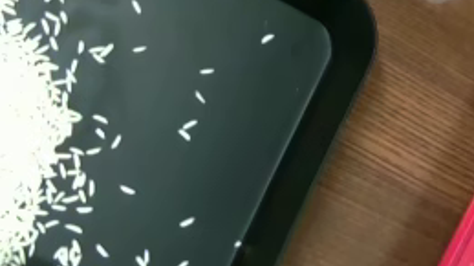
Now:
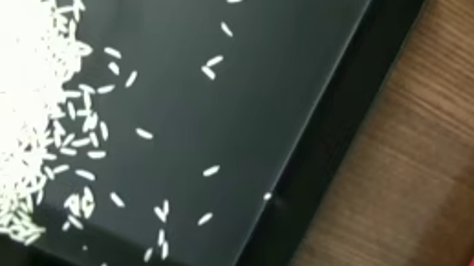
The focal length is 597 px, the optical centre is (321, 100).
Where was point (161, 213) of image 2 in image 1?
[142, 262]
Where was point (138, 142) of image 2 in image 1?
[121, 197]
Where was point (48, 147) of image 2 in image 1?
[40, 204]
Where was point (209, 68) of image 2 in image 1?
[185, 131]
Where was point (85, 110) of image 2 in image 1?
[74, 170]
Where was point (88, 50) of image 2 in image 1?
[79, 117]
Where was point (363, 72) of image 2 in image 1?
[319, 130]
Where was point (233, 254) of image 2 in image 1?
out of view
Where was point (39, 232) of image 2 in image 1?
out of view
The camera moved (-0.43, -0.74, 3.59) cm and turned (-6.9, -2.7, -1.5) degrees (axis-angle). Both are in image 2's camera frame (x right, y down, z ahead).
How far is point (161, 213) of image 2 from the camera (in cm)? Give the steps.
Same point in image 1: (142, 262)
Lens distortion: small
Corrected for the turn = (142, 262) rotated by (6.9, 2.7, 1.5) degrees = (173, 181)
Disparity in y = 181 - 213 = -32 px
Pixels from centre = 181 - 100 = 81 px
Depth = (focal length × move down - pixels from centre × move ahead) / disparity = (597 × (-0.74) - 81 × 3.59) / (-32) = (-441.78 - 290.79) / (-32) = -732.57 / (-32) = 22.9 cm
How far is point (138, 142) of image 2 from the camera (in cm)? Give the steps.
Same point in image 1: (121, 197)
Lens distortion: small
Corrected for the turn = (121, 197) rotated by (6.9, 2.7, 1.5) degrees = (152, 119)
Disparity in y = 119 - 142 = -23 px
Pixels from centre = 119 - 100 = 19 px
Depth = (focal length × move down - pixels from centre × move ahead) / disparity = (597 × (-0.74) - 19 × 3.59) / (-23) = (-441.78 - 68.21) / (-23) = -509.99 / (-23) = 22.2 cm
